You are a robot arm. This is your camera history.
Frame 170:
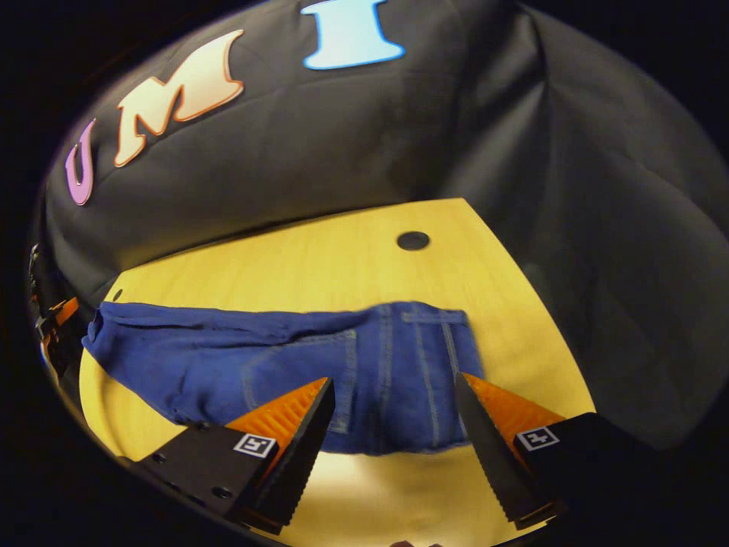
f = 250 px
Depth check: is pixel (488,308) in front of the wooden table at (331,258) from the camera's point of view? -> yes
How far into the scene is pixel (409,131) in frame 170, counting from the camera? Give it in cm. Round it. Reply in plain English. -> Judging by eye, pixel (409,131) in frame 170 is 39 centimeters from the camera.
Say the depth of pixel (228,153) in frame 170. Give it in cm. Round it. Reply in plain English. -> Judging by eye, pixel (228,153) in frame 170 is 35 centimeters from the camera.
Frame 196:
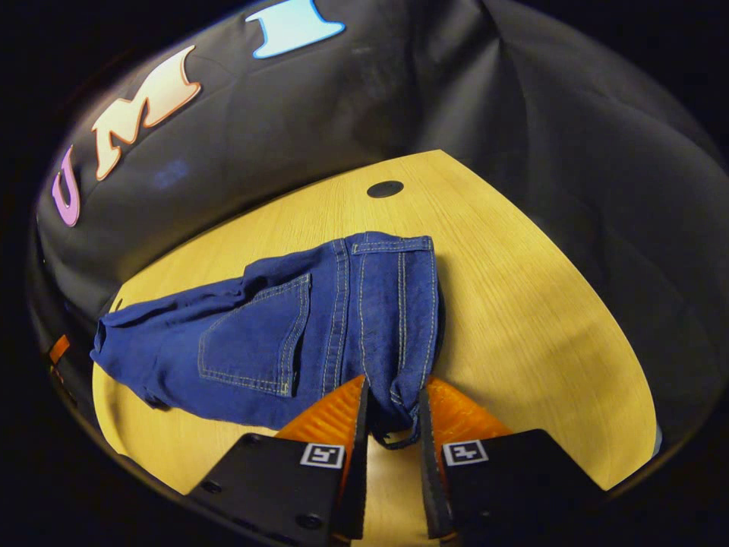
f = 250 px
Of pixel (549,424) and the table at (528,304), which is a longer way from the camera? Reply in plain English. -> Between the table at (528,304) and pixel (549,424), the one that lies farther from the camera is the table at (528,304).
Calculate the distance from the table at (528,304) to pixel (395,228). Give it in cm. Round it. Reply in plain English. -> The straight-line distance between the table at (528,304) and pixel (395,228) is 18 centimeters.
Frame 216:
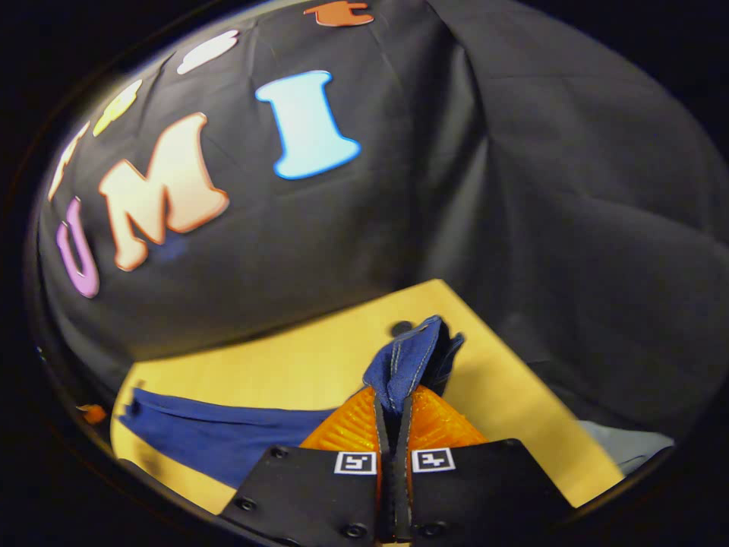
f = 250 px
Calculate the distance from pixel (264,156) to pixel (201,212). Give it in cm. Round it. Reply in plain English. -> In the real scene, pixel (264,156) and pixel (201,212) are separated by 19 centimeters, point to point.
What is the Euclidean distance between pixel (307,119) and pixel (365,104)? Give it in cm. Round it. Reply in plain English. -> distance from pixel (307,119) to pixel (365,104) is roughly 14 centimeters
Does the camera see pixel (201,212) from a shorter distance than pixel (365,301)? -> yes
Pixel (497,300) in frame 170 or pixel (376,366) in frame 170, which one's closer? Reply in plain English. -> Depth-wise, of pixel (376,366) in frame 170 and pixel (497,300) in frame 170, the nearer is pixel (376,366) in frame 170.
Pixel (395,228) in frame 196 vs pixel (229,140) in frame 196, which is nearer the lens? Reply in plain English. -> The nearer to the camera, of pixel (395,228) in frame 196 and pixel (229,140) in frame 196, is pixel (395,228) in frame 196.
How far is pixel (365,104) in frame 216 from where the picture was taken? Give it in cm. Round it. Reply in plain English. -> Seen from the camera, pixel (365,104) in frame 216 lies at a depth of 43 centimeters.
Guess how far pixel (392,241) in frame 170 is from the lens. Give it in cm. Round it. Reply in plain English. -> Pixel (392,241) in frame 170 appears at a camera distance of 41 centimeters.
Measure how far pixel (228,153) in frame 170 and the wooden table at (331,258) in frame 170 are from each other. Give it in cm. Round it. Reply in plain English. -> The wooden table at (331,258) in frame 170 lies at a distance from pixel (228,153) in frame 170 of about 31 centimeters.
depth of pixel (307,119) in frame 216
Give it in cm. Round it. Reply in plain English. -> The distance from the camera to pixel (307,119) in frame 216 is 42 centimeters.
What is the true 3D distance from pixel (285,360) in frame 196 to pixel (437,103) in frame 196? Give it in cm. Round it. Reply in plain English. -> A string stretched from pixel (285,360) in frame 196 to pixel (437,103) in frame 196 would measure 57 centimeters.
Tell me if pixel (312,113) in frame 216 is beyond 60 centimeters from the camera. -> no
